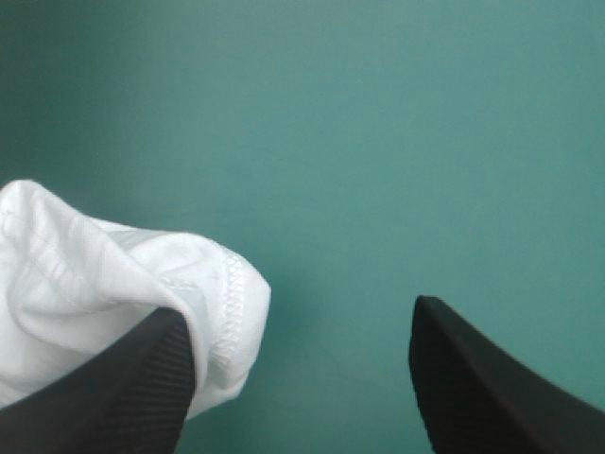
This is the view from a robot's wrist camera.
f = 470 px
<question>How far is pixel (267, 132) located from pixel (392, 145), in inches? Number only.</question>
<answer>2.8</answer>
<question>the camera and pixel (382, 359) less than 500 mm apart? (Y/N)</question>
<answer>Y</answer>
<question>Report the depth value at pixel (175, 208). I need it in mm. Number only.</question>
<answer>246</answer>
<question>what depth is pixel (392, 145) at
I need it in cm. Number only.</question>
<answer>26.6</answer>
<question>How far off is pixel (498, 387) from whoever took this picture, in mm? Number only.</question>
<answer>79</answer>
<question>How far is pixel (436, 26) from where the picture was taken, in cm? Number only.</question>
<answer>27.6</answer>
